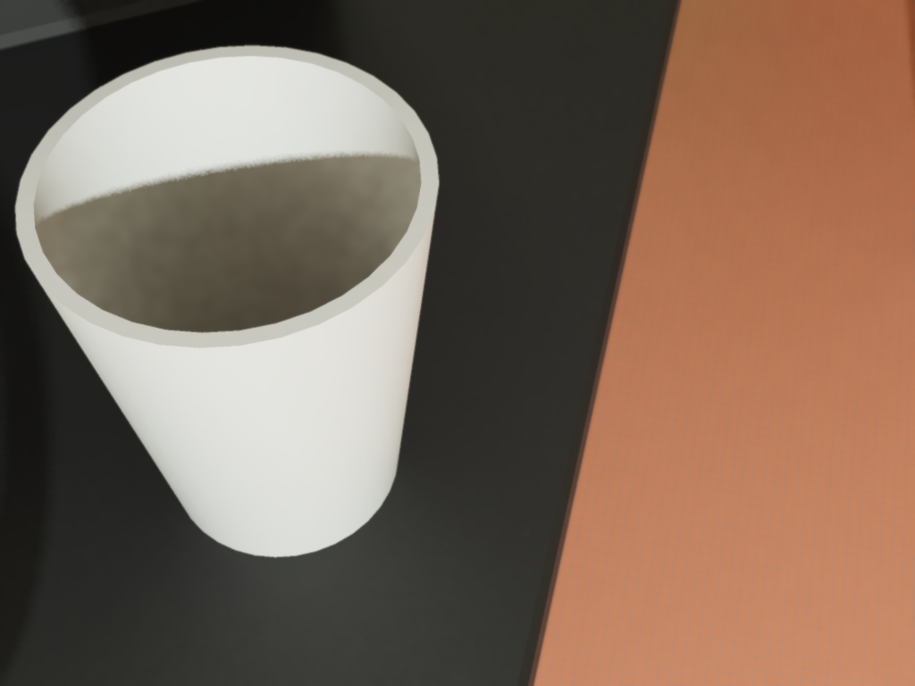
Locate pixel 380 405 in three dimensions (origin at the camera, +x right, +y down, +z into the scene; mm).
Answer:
(-15, 12, 239)

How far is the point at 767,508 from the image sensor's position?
104.0 cm

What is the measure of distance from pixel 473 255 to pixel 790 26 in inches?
47.11

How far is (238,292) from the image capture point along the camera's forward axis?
0.917ft

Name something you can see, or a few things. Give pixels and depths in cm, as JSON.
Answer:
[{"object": "cup", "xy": [241, 244], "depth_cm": 27.1}]

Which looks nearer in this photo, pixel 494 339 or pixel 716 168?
pixel 494 339

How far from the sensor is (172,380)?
208 mm

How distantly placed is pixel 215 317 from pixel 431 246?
0.225 feet

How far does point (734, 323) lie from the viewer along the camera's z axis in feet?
3.800

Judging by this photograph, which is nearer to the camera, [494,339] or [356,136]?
[356,136]

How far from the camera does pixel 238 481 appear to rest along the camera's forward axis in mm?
240

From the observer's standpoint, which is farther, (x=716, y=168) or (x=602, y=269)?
(x=716, y=168)

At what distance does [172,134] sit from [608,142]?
0.469ft

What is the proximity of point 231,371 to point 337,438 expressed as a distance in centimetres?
3.7

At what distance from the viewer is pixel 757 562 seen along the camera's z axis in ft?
3.315

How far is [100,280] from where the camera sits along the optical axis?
243 millimetres

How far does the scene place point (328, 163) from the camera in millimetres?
253

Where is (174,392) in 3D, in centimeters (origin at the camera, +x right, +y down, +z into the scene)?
(-4.7, 0.8, 21.2)
